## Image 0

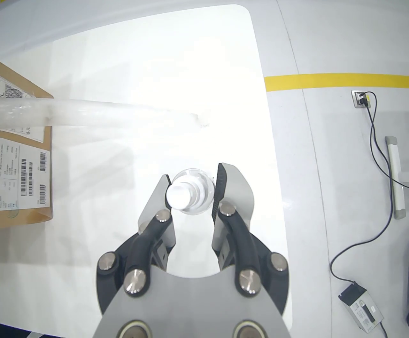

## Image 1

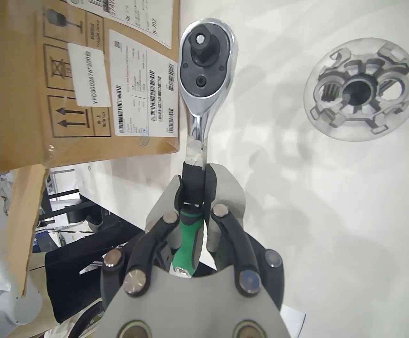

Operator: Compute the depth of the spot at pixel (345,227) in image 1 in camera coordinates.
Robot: That's 136 millimeters.
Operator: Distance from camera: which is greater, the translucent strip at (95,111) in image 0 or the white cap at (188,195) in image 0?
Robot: The translucent strip is the farther one.
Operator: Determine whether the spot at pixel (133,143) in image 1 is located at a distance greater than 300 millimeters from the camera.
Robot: no
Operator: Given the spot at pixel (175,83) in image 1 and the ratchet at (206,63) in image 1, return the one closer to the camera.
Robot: Pretty sure it's the ratchet at (206,63) in image 1.
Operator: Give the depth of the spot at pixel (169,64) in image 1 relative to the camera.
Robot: Somewhere near 195 millimeters.
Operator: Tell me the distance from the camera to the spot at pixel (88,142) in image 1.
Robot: The camera is 143 millimeters from the spot at pixel (88,142) in image 1.
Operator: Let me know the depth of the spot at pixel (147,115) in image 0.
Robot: It's 265 millimeters away.
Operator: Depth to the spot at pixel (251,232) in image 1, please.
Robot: 197 millimeters from the camera.
